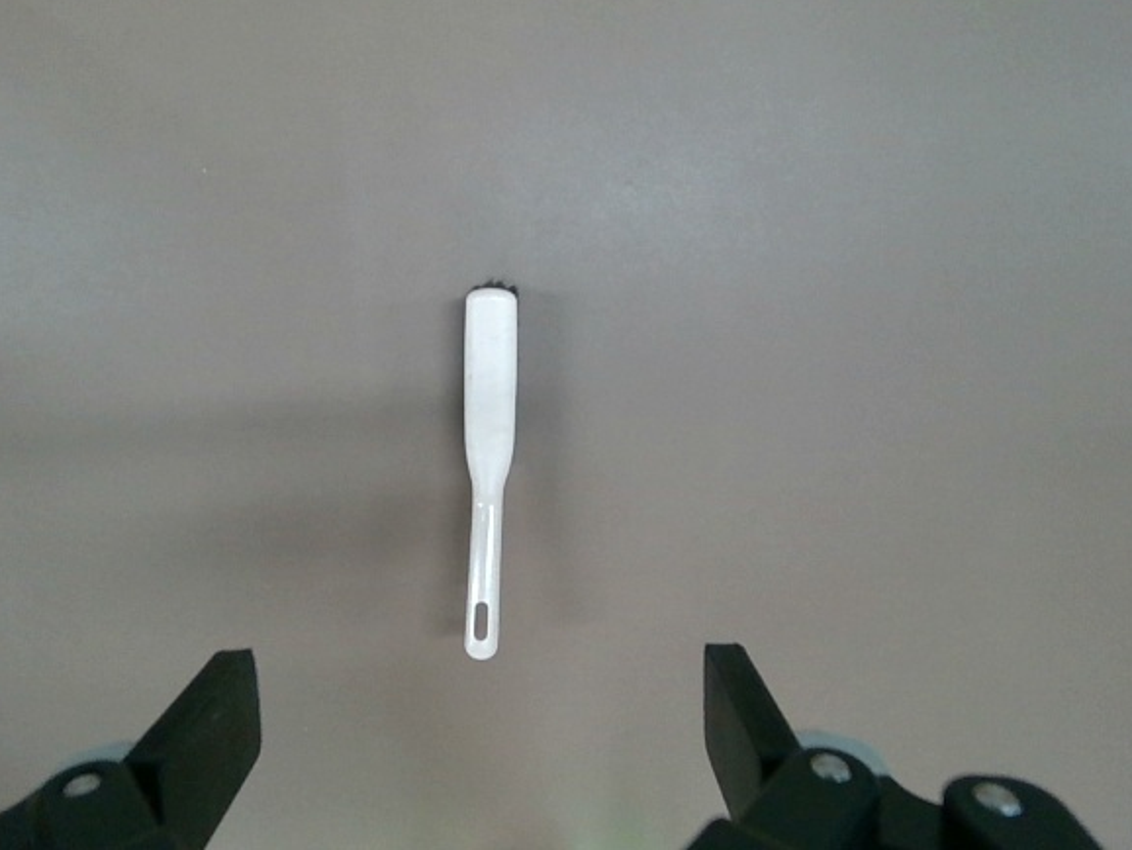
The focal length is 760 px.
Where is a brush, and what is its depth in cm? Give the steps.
Position in the image: (486, 420)
Edge pixels: (490, 286), (490, 657)
Size in pixels = 657 - 286 = 371 px
Physical size ≈ 29.3 cm
Distance = focal length × physical size / size in pixels = 760 × 29.3 / 371 = 60.0 cm
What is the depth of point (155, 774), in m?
0.11
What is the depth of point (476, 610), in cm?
61.2
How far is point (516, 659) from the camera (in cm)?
66.2
